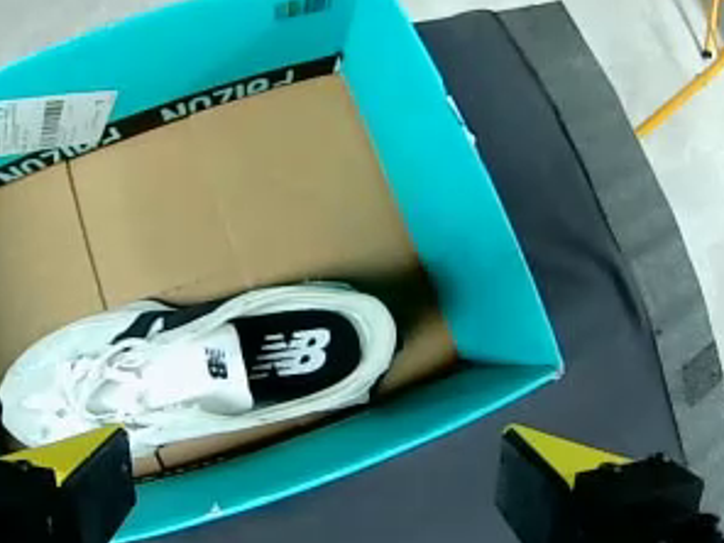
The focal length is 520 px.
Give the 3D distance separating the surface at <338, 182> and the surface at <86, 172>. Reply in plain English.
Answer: Somewhere around 21.6 cm.
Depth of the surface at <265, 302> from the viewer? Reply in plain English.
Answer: That's 32.7 cm.
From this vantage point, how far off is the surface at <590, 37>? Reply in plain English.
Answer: Approximately 145.9 cm.
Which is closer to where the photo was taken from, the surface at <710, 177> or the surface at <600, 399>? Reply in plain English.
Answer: Looks like the surface at <600, 399>.
